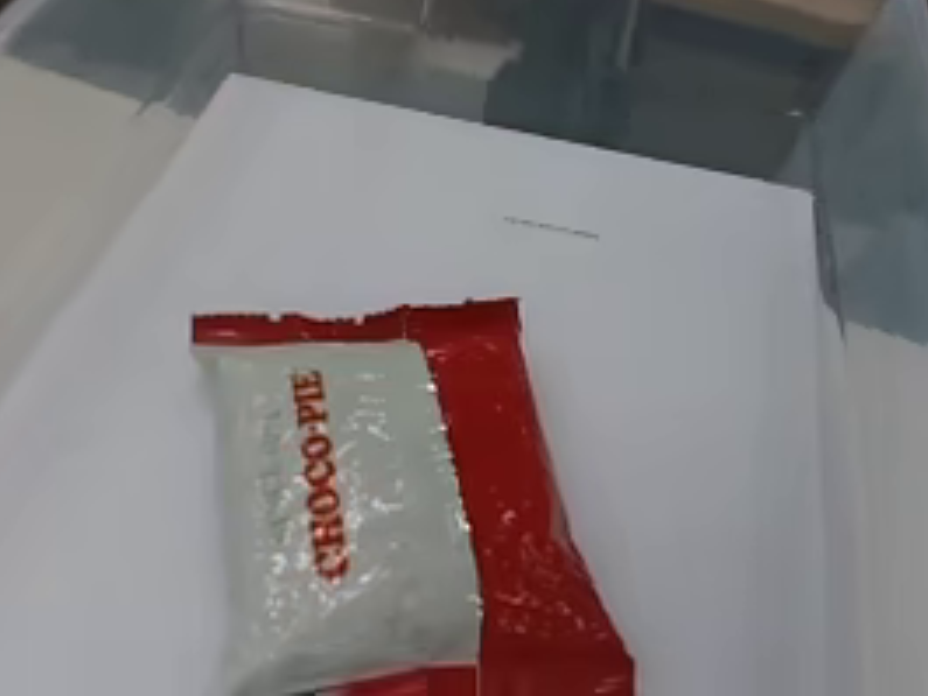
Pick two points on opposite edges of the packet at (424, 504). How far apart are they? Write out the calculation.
Real size ≈ 7.8 cm
Opposite edges: (224, 515), (556, 498)
Size in pixels = √((556 - 224)² + (515 - 498)²) = 332 px
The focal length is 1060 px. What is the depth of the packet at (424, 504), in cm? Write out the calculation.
Distance from the camera = focal length × real size / size in pixels = 1060 × 7.8 / 332 = 24.9 cm
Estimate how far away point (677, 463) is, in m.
0.29
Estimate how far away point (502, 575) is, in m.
0.24
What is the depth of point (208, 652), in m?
0.24
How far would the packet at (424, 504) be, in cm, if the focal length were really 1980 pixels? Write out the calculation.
Distance from the camera = focal length × real size / size in pixels = 1980 × 7.8 / 332 = 46.5 cm
